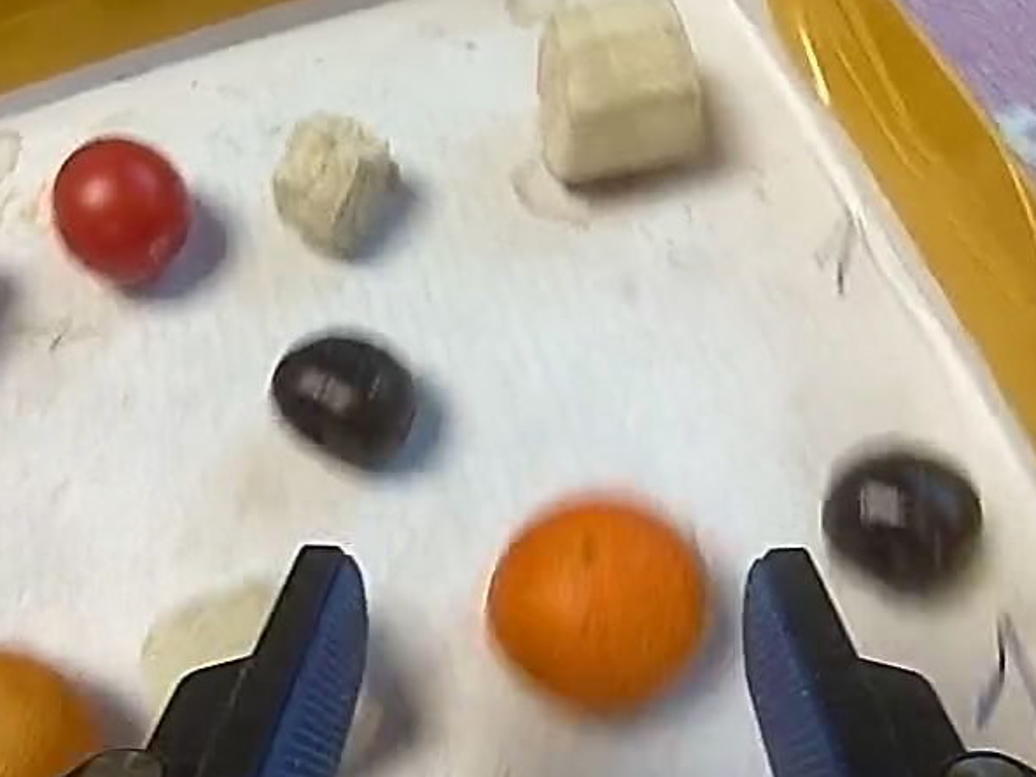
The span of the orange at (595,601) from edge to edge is 32 millimeters.
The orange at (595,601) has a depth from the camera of 153 millimeters.
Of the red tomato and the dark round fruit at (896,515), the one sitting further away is the red tomato.
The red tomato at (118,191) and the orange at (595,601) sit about 123 millimeters from each other.
